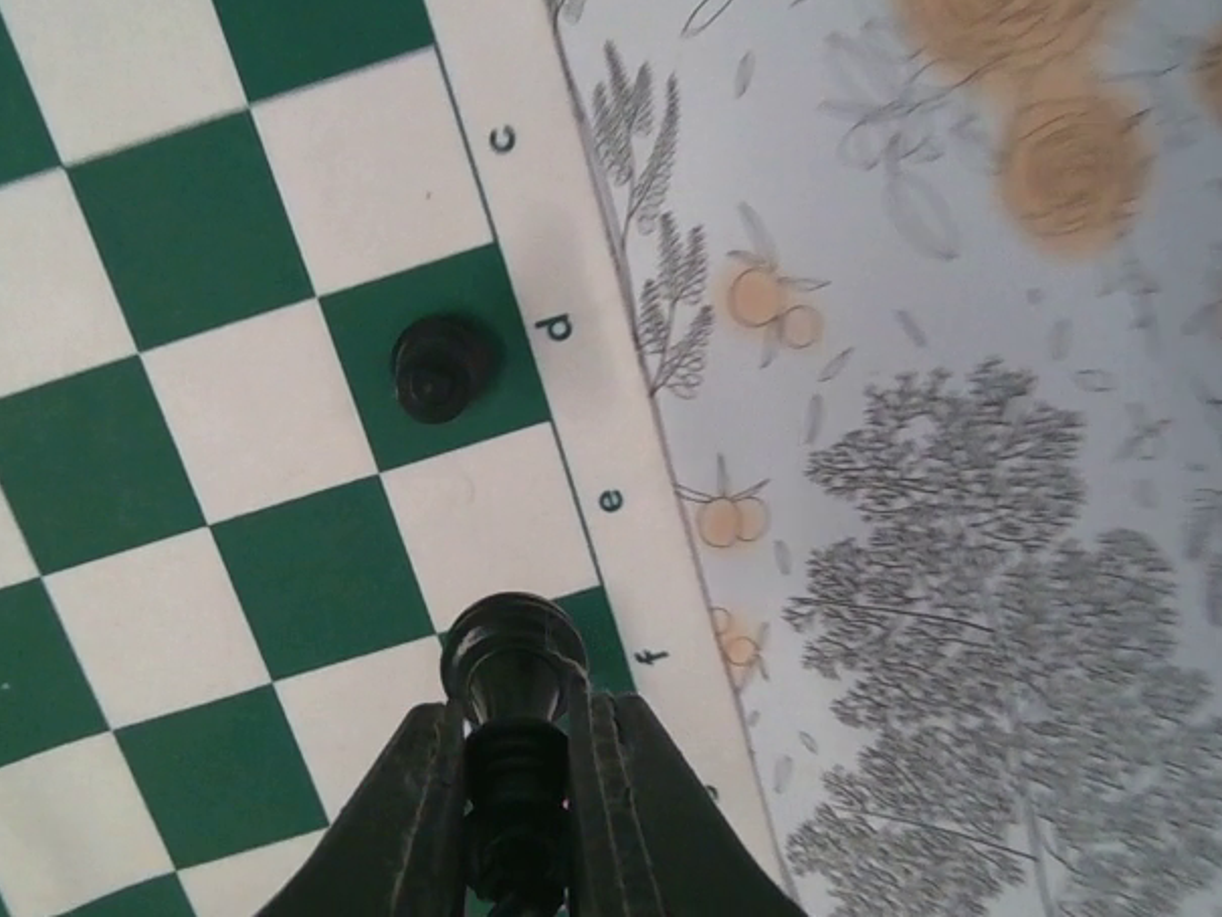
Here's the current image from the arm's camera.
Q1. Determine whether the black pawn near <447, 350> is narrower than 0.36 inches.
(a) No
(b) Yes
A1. (a)

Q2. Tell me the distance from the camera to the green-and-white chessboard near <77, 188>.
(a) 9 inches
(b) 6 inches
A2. (b)

